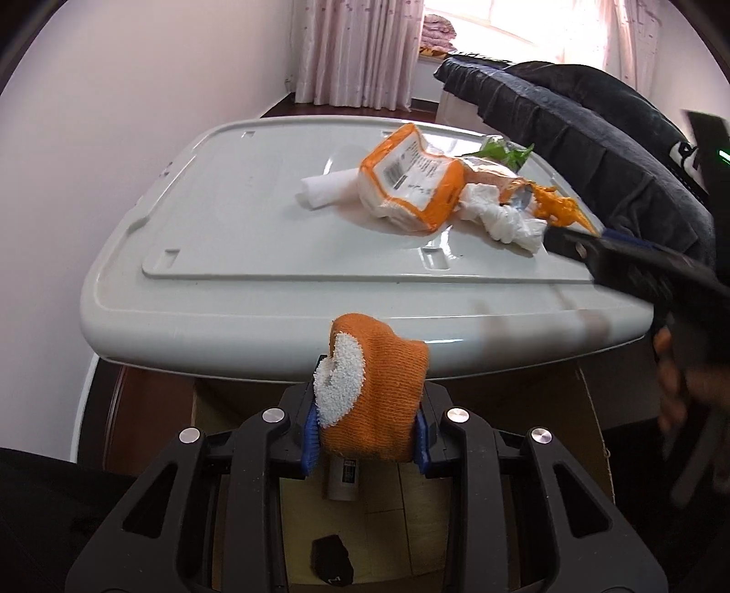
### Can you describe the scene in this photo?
A black gripper holds an orange knitted item with a white patch in front of a shiny white plastic surface. Several small items, including a package and some crumpled white material, lie on that surface. Behind it are patterned curtains, a bright window and something covered in dark fabric.

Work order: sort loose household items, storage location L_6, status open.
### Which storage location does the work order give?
The work order gives storage location L_6.

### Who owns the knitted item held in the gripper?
Can't tell from the photo.

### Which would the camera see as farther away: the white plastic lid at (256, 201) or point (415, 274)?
The farther one is the white plastic lid at (256, 201).

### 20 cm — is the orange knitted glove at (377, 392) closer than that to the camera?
yes

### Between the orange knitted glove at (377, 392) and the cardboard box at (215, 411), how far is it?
Just about 21.1 cm.

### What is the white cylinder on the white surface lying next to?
It is lying next to an orange and white package.

